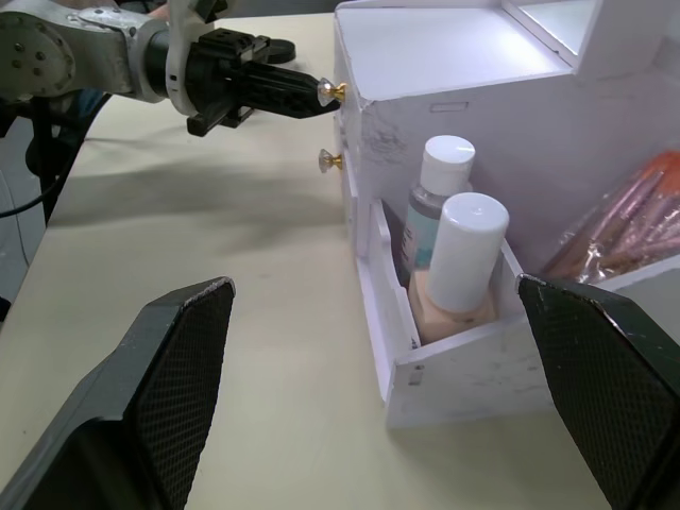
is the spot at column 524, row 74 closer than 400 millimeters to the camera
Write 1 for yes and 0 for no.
1
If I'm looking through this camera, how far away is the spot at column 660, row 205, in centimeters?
21.6 centimeters.
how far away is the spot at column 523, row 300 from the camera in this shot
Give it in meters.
0.100 meters.
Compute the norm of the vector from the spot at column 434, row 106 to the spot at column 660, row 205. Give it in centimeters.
13.0 centimeters.
